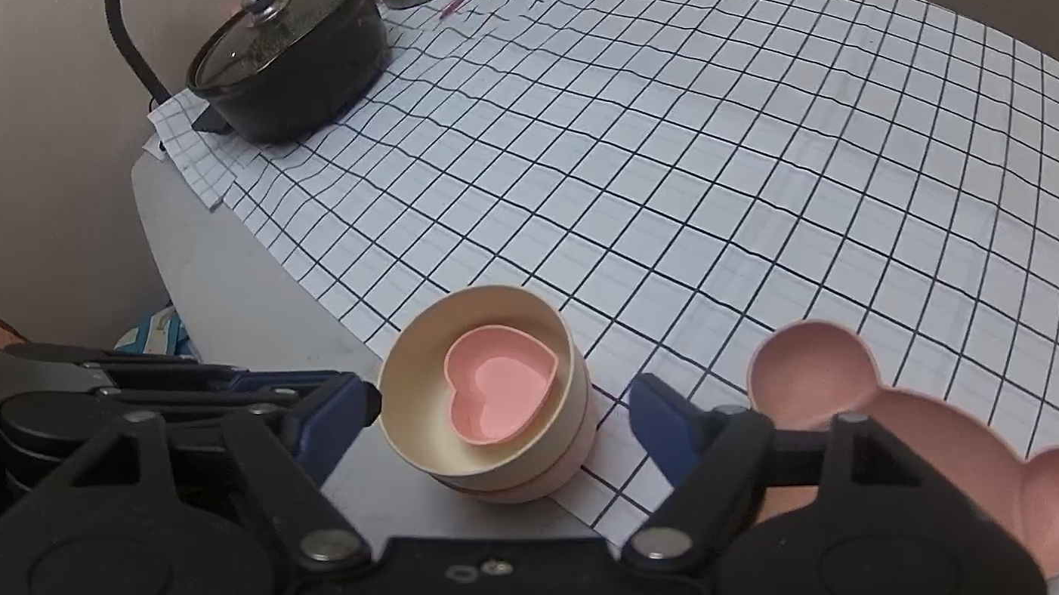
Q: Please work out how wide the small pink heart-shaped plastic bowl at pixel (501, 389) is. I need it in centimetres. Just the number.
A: 6
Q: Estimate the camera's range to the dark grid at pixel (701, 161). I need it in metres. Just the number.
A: 0.44
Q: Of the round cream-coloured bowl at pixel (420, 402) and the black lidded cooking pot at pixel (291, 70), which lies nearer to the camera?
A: round cream-coloured bowl
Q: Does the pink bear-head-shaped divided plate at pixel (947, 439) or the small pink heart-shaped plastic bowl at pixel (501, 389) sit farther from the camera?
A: small pink heart-shaped plastic bowl
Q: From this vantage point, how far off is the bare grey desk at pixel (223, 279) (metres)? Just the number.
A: 0.55
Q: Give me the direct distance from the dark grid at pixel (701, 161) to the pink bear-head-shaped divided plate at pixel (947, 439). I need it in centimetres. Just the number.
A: 29
